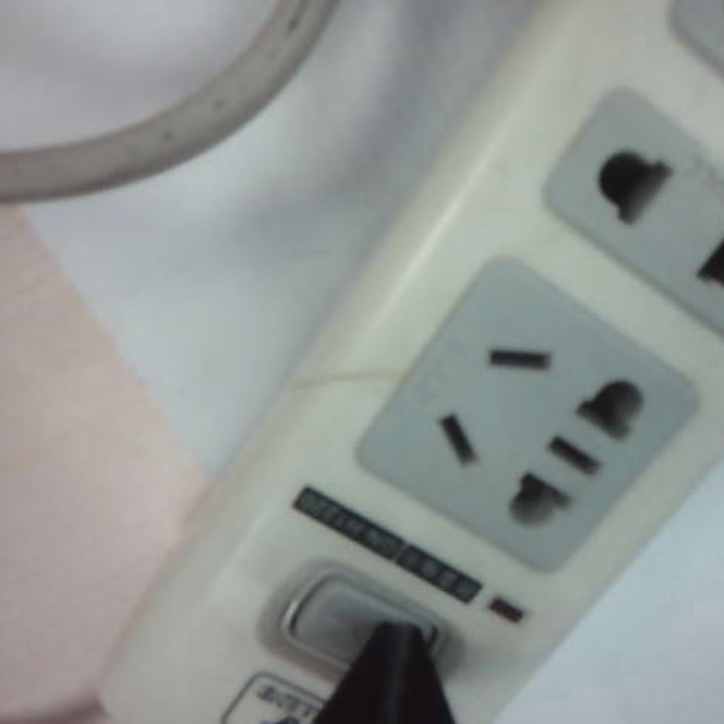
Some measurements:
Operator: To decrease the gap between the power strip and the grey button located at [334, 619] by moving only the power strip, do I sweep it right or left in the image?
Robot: left
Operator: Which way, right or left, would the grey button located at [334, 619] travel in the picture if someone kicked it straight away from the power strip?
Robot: left
